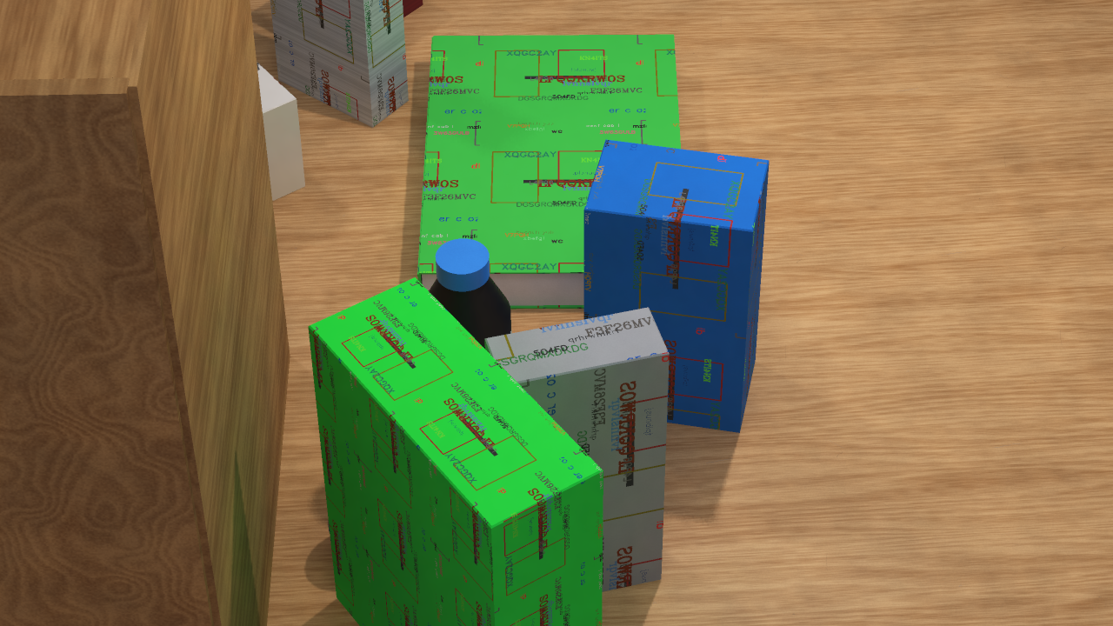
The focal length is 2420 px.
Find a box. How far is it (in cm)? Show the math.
Pixel: (683, 266)
Edge pixels: (584, 280), (759, 292)
Span in the image = sqrt((759 - 584)^2 + (292 - 280)^2) = 175 px
Real span: about 10.1 cm
Depth = focal length * real span / span in the image = 2420 * 10.1 / 175 = 139.7 cm
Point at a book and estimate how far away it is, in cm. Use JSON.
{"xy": [534, 148], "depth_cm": 159.1}
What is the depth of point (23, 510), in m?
1.079
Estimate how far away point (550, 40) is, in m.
1.677
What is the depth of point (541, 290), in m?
1.515
